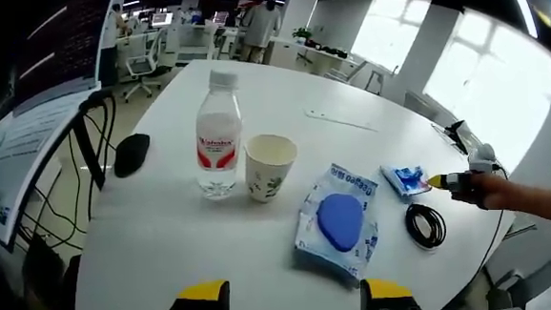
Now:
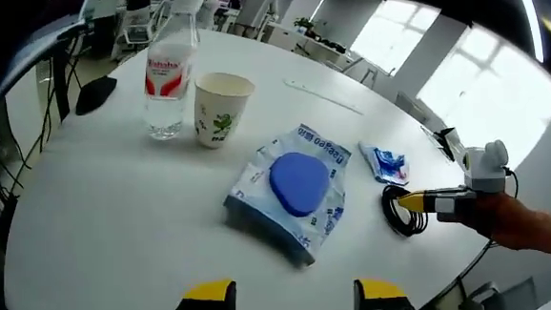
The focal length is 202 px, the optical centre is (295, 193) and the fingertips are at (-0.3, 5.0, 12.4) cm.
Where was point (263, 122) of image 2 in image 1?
[299, 166]
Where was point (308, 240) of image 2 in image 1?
[356, 269]
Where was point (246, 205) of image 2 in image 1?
[310, 253]
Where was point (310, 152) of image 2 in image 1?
[344, 190]
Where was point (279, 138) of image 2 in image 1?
[318, 183]
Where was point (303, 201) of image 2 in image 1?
[347, 238]
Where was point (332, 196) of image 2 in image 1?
[367, 228]
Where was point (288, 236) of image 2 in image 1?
[341, 270]
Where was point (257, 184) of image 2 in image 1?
[311, 231]
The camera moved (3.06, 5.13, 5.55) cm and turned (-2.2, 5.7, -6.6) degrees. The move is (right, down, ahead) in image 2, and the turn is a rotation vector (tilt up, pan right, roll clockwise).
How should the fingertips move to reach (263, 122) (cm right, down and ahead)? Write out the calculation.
In image 1: (299, 166)
Lens distortion: too large to triangulate
Depth ≈ 32.5 cm
Right of the camera ≈ -5.5 cm
Down from the camera ≈ -12.1 cm
Offset = (right, down, depth) - fingertips = (-5.5, -12.1, 32.5) - (-0.3, 5.0, 12.4) = (-5.2, -17.1, 20.1) cm
Is that point where the fingertips would close? no
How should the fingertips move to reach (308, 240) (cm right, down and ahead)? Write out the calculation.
In image 1: (356, 269)
Lens distortion: too large to triangulate
Depth ≈ 20.2 cm
Right of the camera = (x - centre x) × depth / focal length = (308 - 295) × 20.2 / 202 = 1.3 cm
Down from the camera = (y - centre y) × depth / focal length = (240 - 193) × 20.2 / 202 = 4.7 cm
Offset = (right, down, depth) - fingertips = (1.3, 4.7, 20.2) - (-0.3, 5.0, 12.4) = (1.6, -0.3, 7.8) cm
Is that point where the fingertips would close? no
